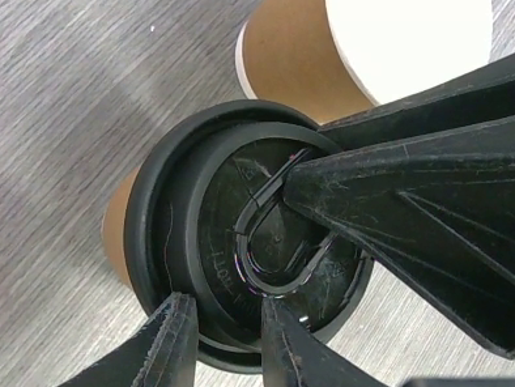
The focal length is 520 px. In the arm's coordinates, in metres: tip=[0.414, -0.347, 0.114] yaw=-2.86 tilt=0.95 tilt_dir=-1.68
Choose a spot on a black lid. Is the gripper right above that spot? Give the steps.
Black lid: at (198, 216)
Going straight down, the gripper lands at: (224, 306)
Gap right in the picture ~ -0.009 m
Gap up in the picture ~ 0.027 m
Picture right, in the arm's axes = (cos(yaw), sin(yaw)) = (cos(-2.86), sin(-2.86)) = (-0.961, -0.278)
Picture up, in the arm's axes = (-sin(yaw), cos(yaw)) = (0.278, -0.961)
Move = gap right * picture right + gap up * picture up = -0.009 * (-0.961, -0.278) + 0.027 * (0.278, -0.961) = (0.016, -0.023) m
Goal = tip + move = (0.414, -0.347) + (0.016, -0.023) = (0.430, -0.370) m
Distance to move = sqrt(0.016**2 + (-0.023)**2) = 0.028 m
Lined up (within 0.02 m)? 0.028 >= 0.02, so no
